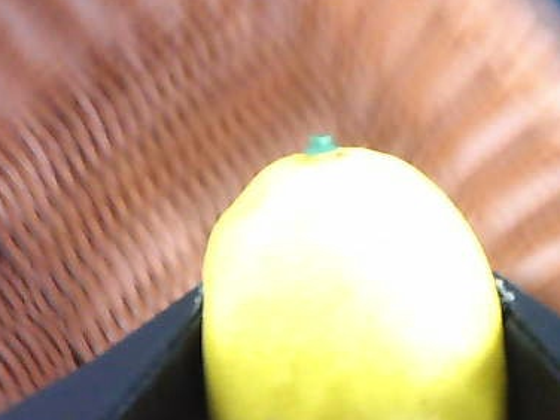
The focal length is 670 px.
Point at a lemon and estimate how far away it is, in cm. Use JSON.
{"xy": [353, 353], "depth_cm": 9.2}
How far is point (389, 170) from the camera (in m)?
0.110
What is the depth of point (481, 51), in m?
0.193
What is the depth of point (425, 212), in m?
0.105
